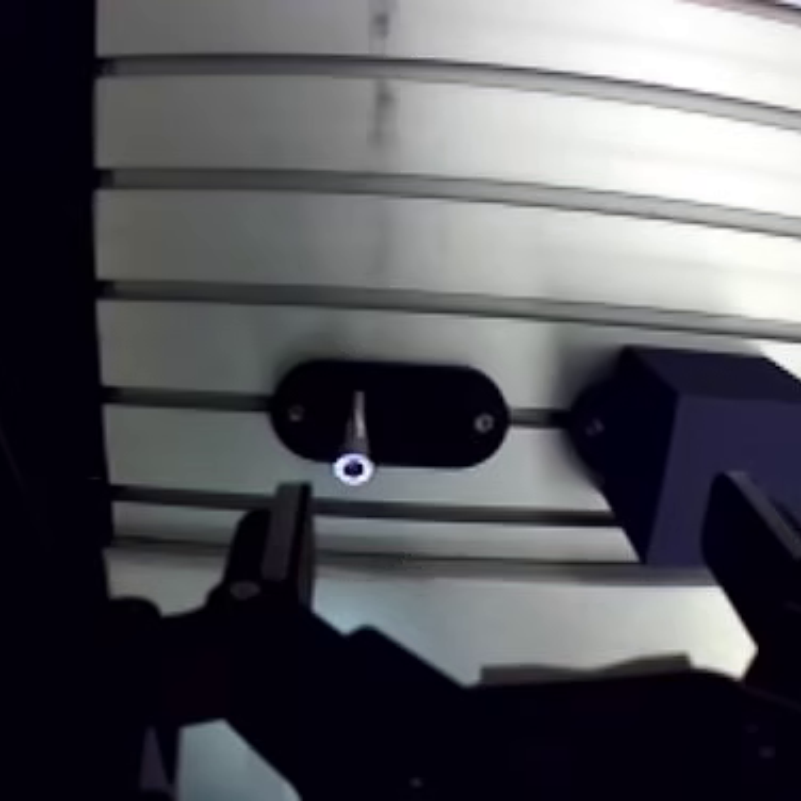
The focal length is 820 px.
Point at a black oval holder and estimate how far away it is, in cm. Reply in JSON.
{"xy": [437, 412], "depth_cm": 35.4}
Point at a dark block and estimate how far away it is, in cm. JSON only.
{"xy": [691, 416], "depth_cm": 29.2}
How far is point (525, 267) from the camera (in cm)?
34.4
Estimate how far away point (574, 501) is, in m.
0.381
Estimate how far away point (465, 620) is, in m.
0.391
